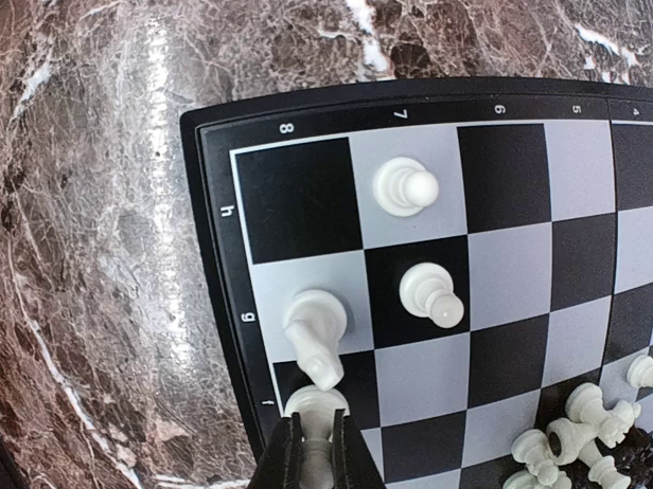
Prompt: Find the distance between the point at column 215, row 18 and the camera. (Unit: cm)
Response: 10.2 cm

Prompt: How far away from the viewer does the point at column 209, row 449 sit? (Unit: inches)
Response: 5.2 in

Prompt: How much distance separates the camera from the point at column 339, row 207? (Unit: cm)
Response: 9.9 cm

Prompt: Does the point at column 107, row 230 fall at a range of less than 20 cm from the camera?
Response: Yes

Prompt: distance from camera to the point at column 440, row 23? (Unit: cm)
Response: 10.5 cm

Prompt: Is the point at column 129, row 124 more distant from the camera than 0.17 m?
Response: No

